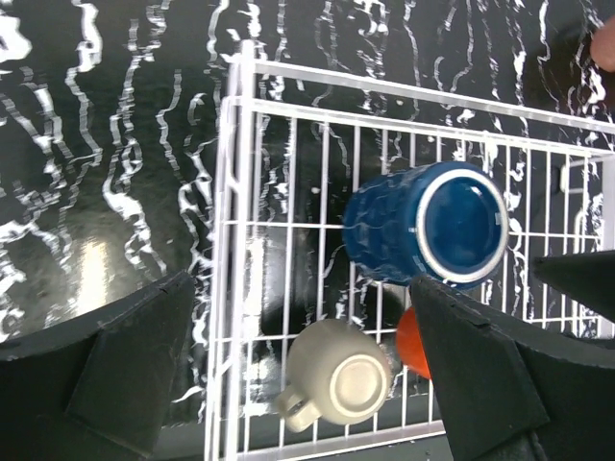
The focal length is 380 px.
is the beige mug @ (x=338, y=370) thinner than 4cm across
Nope.
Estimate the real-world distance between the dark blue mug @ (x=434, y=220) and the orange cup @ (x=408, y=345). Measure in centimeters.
11.9cm.
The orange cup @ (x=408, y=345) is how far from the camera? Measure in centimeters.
29.5cm.
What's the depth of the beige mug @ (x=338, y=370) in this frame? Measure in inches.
9.2in.
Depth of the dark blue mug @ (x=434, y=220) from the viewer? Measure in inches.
8.8in.
